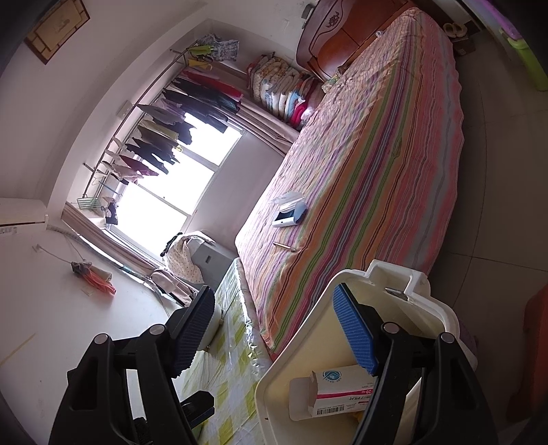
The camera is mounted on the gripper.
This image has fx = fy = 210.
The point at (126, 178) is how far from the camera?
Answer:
Roughly 2.01 meters from the viewpoint.
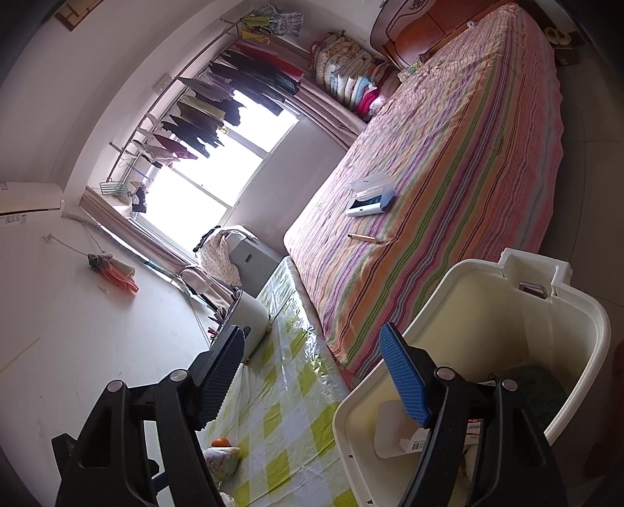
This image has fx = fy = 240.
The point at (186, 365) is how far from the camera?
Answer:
Roughly 1.08 meters from the viewpoint.
